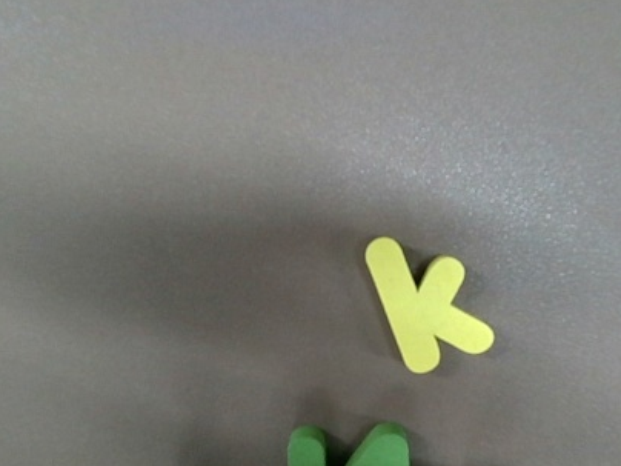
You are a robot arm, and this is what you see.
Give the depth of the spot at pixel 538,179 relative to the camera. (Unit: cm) The camera is separated from the spot at pixel 538,179 by 14.0 cm.
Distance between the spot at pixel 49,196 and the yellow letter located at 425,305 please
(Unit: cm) The distance separating the spot at pixel 49,196 and the yellow letter located at 425,305 is roughly 9.5 cm.
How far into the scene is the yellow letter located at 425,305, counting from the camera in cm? The distance from the camera to the yellow letter located at 425,305 comes out to 13.6 cm.
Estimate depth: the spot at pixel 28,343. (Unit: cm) Relative to the camera, the spot at pixel 28,343 sits at a depth of 15.4 cm.
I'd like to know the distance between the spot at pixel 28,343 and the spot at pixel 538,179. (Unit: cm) distance from the spot at pixel 28,343 to the spot at pixel 538,179 is roughly 13.2 cm
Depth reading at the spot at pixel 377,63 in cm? The picture puts the spot at pixel 377,63 at a depth of 14.3 cm.
